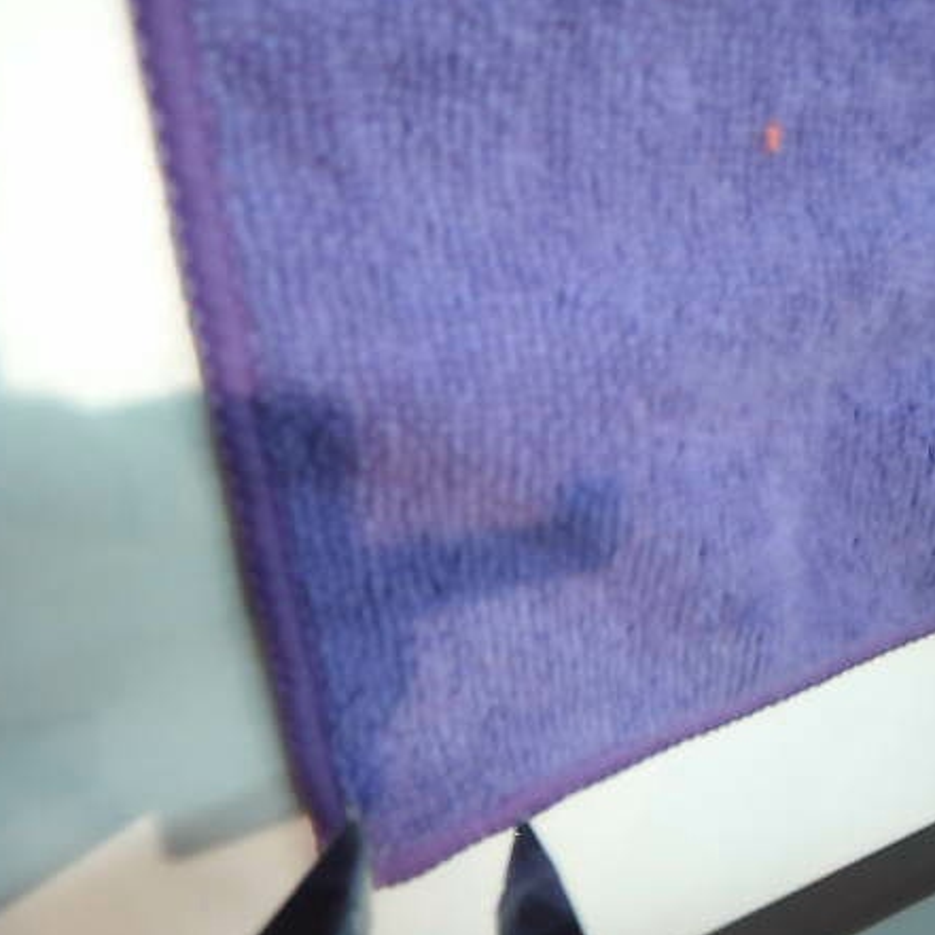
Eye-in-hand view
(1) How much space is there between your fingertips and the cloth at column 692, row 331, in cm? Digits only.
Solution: 6.9
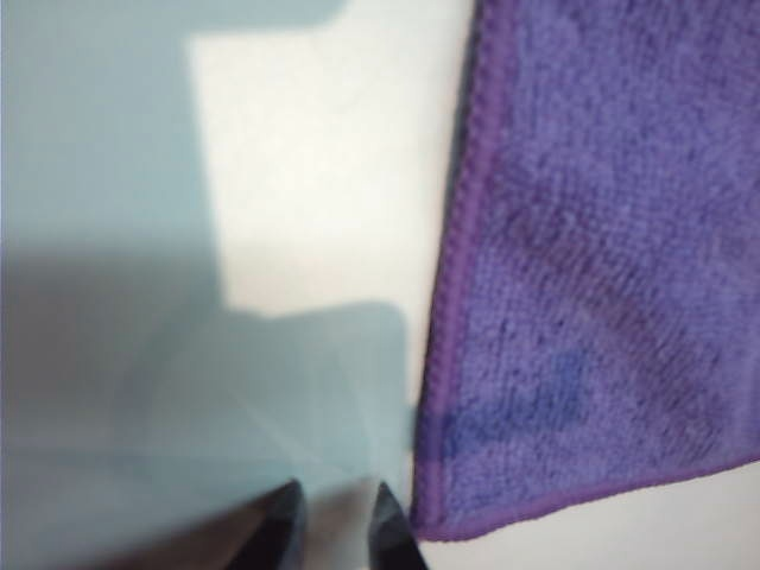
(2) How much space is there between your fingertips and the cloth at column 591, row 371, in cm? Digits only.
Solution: 5.6
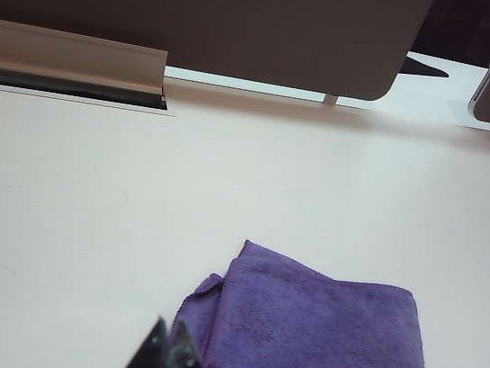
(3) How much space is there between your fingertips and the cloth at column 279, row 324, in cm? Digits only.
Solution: 19.9
